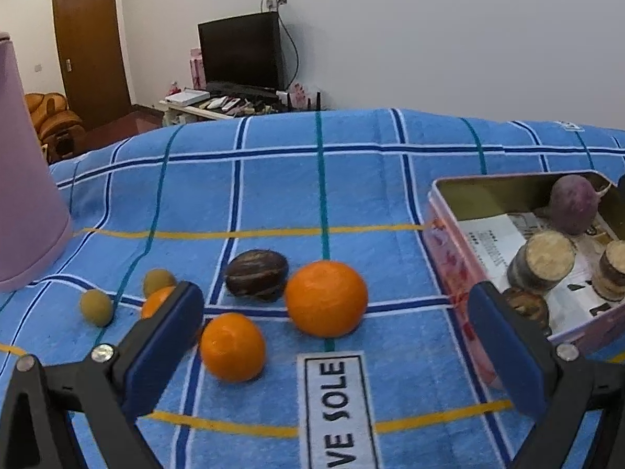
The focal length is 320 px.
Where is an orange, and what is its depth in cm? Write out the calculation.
Location: (326, 297)
Edge pixels: (285, 288), (366, 309)
Size in pixels = √((366 − 285)² + (309 − 288)²) = 84 px
Real size ≈ 4.7 cm
Distance = focal length × real size / size in pixels = 320 × 4.7 / 84 = 17.9 cm
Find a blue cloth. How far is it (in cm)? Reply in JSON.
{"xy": [265, 192], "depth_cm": 27.7}
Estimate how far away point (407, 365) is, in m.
0.155
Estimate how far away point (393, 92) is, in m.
1.379
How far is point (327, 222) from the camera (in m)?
0.261
